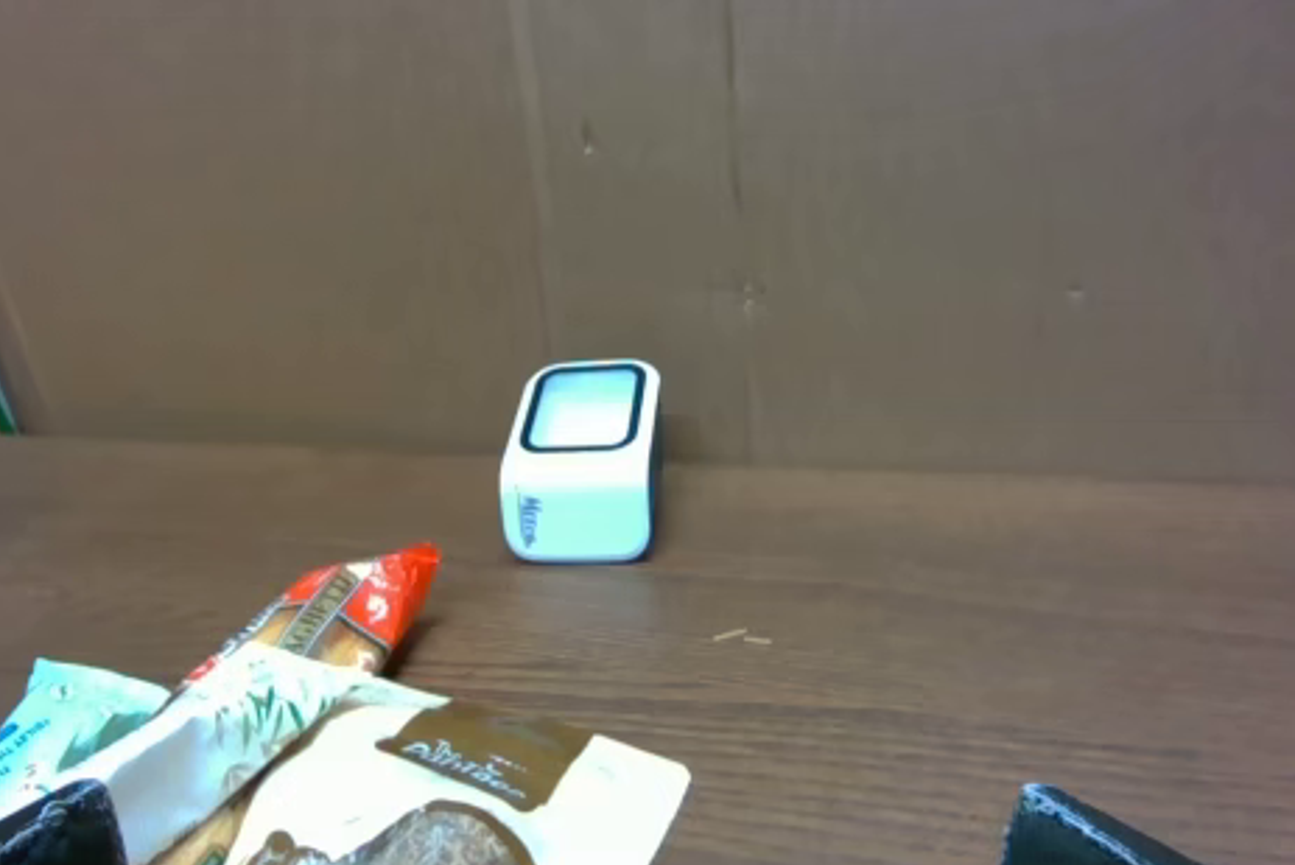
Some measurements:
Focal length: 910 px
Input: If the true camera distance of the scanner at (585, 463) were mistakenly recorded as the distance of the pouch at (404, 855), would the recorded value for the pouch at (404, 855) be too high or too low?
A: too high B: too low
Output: A
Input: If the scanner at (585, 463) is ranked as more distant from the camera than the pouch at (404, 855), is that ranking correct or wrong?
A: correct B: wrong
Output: A
